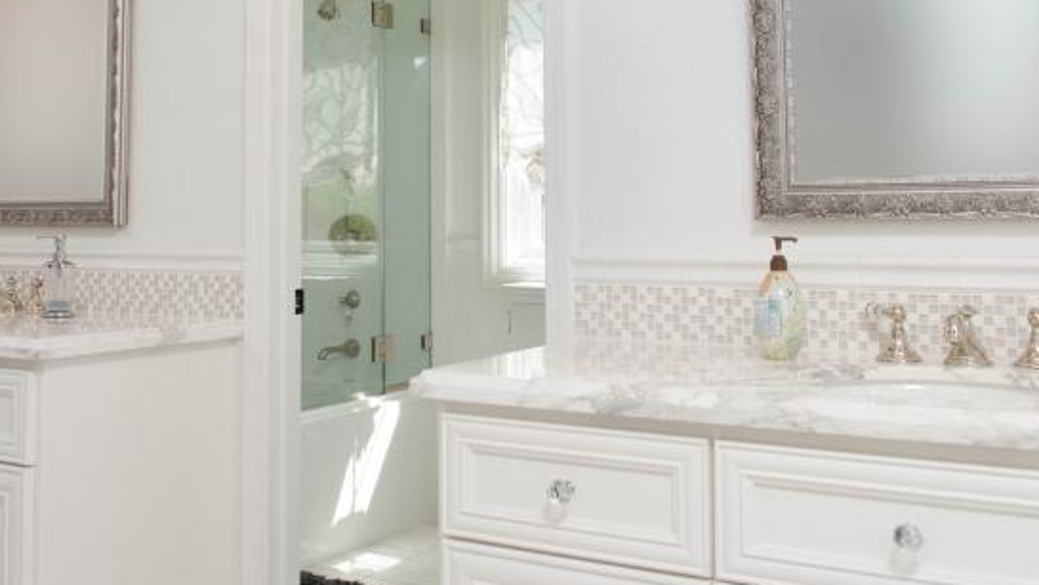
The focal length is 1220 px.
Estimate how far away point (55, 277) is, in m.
3.098
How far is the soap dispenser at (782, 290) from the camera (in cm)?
201.4
